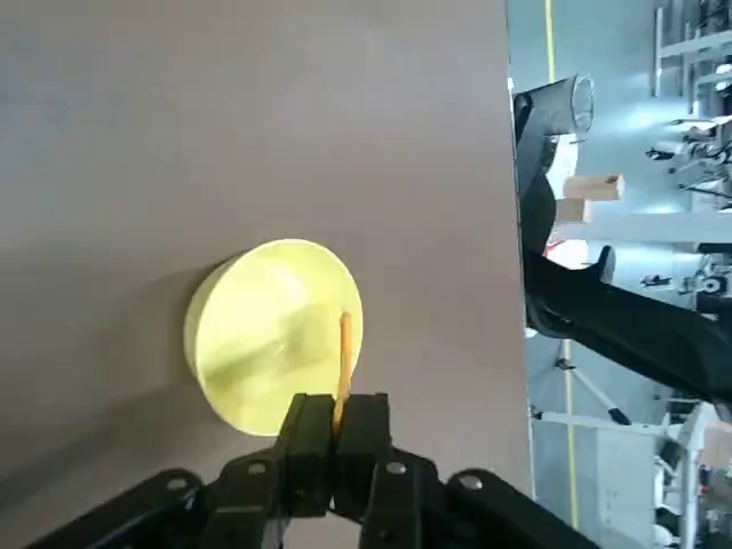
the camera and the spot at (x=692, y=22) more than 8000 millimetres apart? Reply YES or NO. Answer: NO
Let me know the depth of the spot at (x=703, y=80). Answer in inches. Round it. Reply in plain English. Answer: In camera coordinates, the spot at (x=703, y=80) has a depth of 167 inches.
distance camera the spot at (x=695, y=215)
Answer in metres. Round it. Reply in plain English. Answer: From where the picture was taken, the spot at (x=695, y=215) is about 1.66 metres away.
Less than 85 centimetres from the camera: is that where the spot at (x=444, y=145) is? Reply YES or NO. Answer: YES
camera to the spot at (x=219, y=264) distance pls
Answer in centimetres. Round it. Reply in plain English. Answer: Seen from the camera, the spot at (x=219, y=264) lies at a depth of 28 centimetres.
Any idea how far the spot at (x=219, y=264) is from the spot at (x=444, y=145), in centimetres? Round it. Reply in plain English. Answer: The vector from the spot at (x=219, y=264) to the spot at (x=444, y=145) has a length of 26 centimetres.
